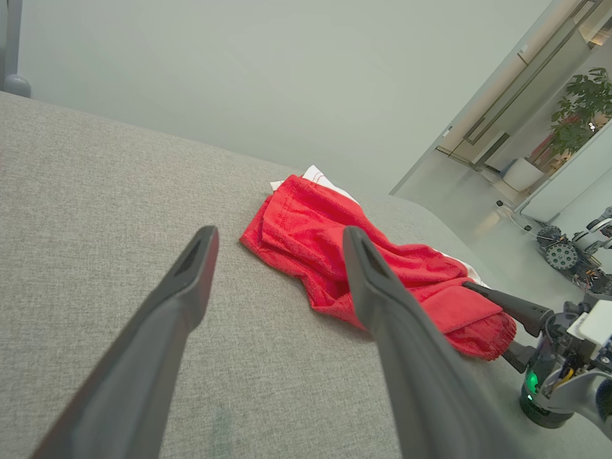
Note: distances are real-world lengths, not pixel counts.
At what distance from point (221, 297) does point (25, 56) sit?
0.55 metres

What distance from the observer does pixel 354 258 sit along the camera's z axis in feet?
0.31

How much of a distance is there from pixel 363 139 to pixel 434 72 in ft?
0.69

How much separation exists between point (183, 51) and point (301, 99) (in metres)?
0.25

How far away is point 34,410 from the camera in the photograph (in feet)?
0.37

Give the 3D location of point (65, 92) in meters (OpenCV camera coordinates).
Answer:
(-0.413, -0.238, 0.477)

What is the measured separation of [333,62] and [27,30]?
52.6 cm

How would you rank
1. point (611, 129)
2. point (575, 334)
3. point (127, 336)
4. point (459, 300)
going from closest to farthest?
point (127, 336) → point (575, 334) → point (459, 300) → point (611, 129)

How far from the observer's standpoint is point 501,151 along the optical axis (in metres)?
3.87

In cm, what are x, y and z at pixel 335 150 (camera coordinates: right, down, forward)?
(7.1, -19.5, 78.1)

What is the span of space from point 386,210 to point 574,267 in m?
2.55

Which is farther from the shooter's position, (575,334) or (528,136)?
(528,136)

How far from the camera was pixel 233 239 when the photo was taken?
249mm

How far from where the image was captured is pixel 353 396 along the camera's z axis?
21.2 cm

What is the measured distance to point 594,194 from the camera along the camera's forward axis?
2.95m

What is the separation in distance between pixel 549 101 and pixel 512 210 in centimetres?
152.1

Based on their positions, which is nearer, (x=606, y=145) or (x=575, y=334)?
(x=575, y=334)

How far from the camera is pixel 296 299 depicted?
9.44 inches

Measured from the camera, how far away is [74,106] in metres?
0.50

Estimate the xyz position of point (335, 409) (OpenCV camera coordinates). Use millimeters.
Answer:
(18, 112, 198)

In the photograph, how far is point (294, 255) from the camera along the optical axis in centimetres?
24.7

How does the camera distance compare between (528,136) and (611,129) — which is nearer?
(611,129)

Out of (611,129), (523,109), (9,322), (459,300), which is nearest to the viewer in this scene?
(9,322)
